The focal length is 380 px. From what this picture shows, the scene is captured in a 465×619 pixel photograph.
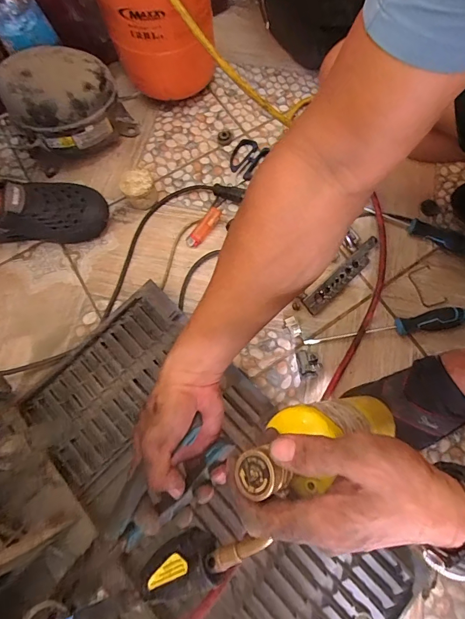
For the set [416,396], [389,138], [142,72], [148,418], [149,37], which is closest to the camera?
[389,138]

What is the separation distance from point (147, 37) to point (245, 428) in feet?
2.048

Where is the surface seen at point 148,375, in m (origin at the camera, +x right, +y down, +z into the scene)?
(-0.119, 0.091, 0.594)

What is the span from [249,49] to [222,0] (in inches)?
5.60

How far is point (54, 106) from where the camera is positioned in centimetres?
58.4

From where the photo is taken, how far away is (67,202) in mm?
643

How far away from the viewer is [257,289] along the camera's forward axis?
34.4 cm

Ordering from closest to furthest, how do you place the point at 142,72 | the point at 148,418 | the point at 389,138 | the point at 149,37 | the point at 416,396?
the point at 389,138 → the point at 148,418 → the point at 416,396 → the point at 149,37 → the point at 142,72

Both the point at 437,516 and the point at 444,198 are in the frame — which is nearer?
the point at 437,516

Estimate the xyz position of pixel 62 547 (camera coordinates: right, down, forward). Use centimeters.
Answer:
(-17.7, 24.7, 46.8)

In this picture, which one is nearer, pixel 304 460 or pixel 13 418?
pixel 304 460

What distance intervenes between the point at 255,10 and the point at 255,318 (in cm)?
80.9

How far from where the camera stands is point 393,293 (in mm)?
623

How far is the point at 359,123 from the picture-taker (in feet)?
0.794

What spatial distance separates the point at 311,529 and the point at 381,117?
269 millimetres

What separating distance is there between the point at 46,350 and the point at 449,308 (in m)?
0.636

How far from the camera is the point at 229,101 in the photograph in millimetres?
741

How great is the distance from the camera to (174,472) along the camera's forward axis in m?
0.380

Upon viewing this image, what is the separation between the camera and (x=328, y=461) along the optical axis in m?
0.247

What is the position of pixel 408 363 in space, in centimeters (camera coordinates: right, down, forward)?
(27.7, 8.0, 59.3)

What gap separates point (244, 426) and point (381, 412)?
0.188 metres

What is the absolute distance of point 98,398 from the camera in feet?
1.942

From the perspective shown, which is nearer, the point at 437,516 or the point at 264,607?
the point at 437,516
